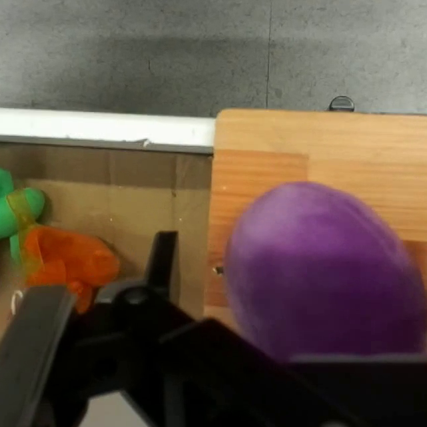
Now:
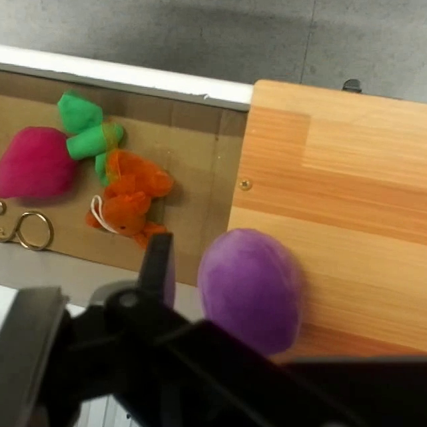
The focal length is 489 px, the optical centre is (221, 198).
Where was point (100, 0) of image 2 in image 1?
[33, 42]
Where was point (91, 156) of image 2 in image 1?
[3, 238]
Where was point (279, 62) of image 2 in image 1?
[240, 88]
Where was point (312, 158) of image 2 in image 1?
hidden
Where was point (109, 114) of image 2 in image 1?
[23, 177]
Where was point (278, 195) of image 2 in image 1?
hidden
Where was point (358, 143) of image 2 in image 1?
[386, 189]
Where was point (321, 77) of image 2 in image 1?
[288, 100]
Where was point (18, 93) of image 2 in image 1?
out of view
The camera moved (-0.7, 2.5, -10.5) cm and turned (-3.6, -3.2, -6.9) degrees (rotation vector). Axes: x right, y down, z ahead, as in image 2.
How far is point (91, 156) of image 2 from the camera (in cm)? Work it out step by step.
In image 1: (3, 238)
Lens distortion: small
With the camera's turn undone = (3, 238) rotated by (3.6, 3.2, 6.9) degrees = (34, 183)
Disparity in x = 34 - 91 = -57 px
Pixels from centre = 34 - 221 = -187 px
Depth = (focal length * move right - pixels from centre * move ahead) / disparity = (489 * (-0.7) - (-187) * (-10.5)) / (-57) = (-342.3 - 1963.5) / (-57) = -2305.8 / (-57) = 40.5 cm
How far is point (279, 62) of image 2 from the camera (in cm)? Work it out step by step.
In image 1: (240, 88)
Lens distortion: small
With the camera's turn undone = (240, 88) rotated by (3.6, 3.2, 6.9) degrees = (283, 60)
Disparity in x = 283 - 279 = 4 px, too small to triangulate
Depth by eye ~ 87.0 cm
